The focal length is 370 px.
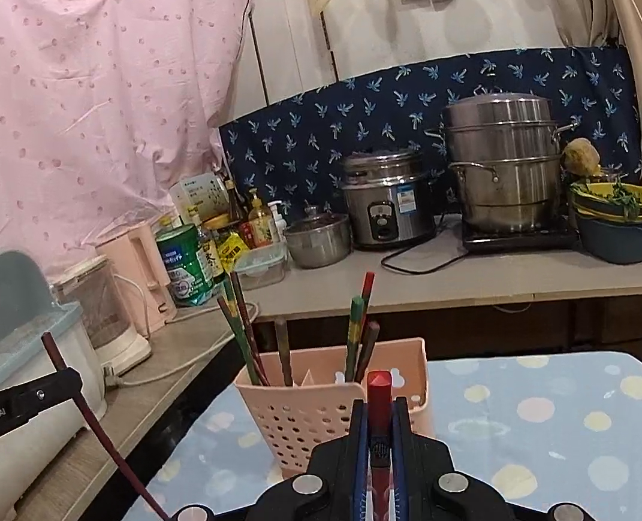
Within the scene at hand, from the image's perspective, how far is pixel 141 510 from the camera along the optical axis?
0.38 meters

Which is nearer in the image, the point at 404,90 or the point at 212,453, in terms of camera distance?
the point at 212,453

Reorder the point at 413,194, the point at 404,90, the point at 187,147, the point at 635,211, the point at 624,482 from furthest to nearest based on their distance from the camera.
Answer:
the point at 187,147 > the point at 404,90 > the point at 413,194 > the point at 635,211 > the point at 624,482

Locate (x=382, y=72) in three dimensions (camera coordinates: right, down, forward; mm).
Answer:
(172, -615, 1080)

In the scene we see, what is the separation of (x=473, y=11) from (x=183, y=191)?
116.5cm

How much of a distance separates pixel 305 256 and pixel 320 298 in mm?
230

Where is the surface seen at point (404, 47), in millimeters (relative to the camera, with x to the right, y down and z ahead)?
(254, -761, 1131)

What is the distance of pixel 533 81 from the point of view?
3.030 ft

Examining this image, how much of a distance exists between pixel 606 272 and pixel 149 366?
3.027 ft

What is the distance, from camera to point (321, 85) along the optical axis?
127.6 centimetres

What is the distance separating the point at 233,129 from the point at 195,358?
3.275 ft

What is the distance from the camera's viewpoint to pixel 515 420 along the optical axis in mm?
365

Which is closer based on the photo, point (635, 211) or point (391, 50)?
point (635, 211)

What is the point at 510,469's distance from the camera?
0.985ft

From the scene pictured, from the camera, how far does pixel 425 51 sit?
1.11m

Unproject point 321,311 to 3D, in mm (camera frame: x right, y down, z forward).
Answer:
(1, 102, 750)

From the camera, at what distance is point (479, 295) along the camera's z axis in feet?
2.08

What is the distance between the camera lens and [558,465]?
279mm

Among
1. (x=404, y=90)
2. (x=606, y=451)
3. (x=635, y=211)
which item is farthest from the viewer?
(x=404, y=90)

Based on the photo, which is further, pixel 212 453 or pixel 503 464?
pixel 212 453

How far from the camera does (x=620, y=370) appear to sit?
36.7cm

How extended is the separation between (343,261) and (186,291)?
0.44m

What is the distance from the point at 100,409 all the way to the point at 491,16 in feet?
4.96
